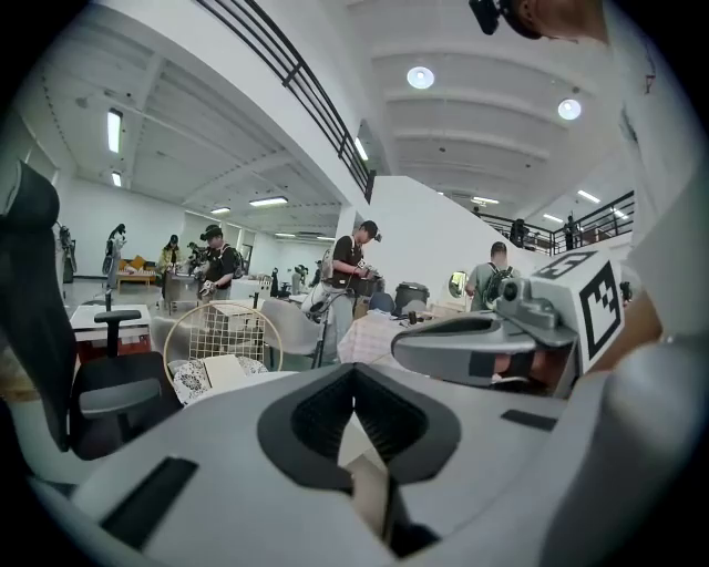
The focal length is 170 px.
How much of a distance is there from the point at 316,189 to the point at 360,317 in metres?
2.695

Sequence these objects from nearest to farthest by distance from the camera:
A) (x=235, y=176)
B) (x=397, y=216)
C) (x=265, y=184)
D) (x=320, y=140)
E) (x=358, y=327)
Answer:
(x=358, y=327) < (x=320, y=140) < (x=235, y=176) < (x=265, y=184) < (x=397, y=216)

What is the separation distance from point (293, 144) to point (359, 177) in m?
2.334

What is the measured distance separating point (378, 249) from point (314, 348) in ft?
9.876

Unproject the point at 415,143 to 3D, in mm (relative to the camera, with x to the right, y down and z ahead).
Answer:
(2171, -4876, 4630)

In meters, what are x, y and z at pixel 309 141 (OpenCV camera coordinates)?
(-0.539, -1.749, 1.660)

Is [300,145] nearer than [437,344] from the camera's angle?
No

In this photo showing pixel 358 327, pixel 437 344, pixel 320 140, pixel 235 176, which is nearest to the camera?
pixel 437 344

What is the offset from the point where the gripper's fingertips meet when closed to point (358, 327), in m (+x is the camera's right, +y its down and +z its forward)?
(0.028, 0.278, 1.120)

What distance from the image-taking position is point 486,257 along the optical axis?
9.882 ft

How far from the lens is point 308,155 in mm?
1718

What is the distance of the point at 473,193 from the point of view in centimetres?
621.5

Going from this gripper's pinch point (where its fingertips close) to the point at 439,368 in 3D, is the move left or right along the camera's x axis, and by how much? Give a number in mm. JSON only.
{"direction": "right", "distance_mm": 52}

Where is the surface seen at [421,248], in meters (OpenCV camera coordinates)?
(1.475, -0.751, 3.451)

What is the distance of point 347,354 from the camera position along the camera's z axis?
122.6 centimetres

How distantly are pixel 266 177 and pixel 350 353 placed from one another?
344.8cm

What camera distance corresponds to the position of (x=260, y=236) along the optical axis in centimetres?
578.7

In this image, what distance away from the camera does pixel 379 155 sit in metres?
5.124

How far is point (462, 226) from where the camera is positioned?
318.9cm

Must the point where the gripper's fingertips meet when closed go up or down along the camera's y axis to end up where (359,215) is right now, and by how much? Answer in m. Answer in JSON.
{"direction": "up", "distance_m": 1.532}

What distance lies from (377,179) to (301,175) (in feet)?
6.942

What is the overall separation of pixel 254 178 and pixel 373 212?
8.980 ft

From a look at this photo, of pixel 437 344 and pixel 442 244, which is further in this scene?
pixel 442 244

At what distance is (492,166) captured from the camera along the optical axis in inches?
171.54

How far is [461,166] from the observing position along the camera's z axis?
5008 millimetres

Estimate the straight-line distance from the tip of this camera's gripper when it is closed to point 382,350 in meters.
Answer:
1.148

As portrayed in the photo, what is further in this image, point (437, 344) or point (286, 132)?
point (286, 132)
